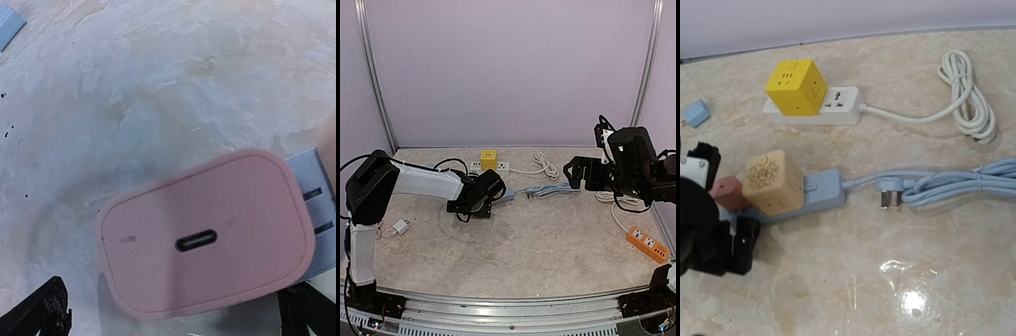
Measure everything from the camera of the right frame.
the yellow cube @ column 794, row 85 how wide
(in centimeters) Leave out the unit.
9.1
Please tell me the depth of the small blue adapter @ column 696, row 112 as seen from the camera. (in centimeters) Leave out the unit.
62.4
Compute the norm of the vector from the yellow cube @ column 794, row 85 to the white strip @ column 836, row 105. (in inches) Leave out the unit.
2.8
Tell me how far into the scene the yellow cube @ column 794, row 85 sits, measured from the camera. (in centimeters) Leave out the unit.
46.6
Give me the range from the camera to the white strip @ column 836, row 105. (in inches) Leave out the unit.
20.1
